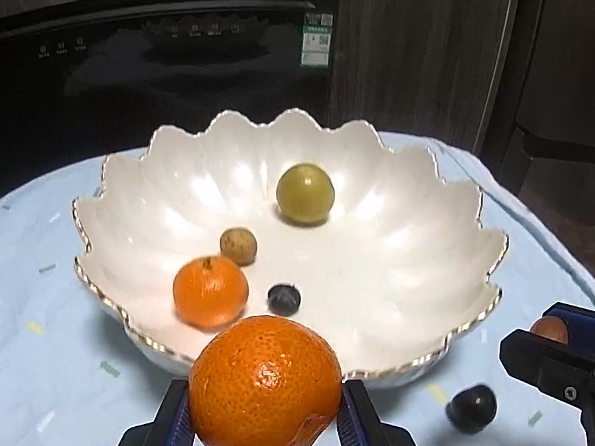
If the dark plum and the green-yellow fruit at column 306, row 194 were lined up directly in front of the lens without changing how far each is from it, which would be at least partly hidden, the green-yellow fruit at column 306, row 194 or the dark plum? the green-yellow fruit
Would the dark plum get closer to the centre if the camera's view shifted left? no
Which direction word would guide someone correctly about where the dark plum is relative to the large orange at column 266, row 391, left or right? right
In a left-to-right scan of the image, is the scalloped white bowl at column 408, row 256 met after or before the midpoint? after
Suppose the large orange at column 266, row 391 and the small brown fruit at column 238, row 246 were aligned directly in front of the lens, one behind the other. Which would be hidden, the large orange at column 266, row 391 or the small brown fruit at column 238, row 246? the small brown fruit
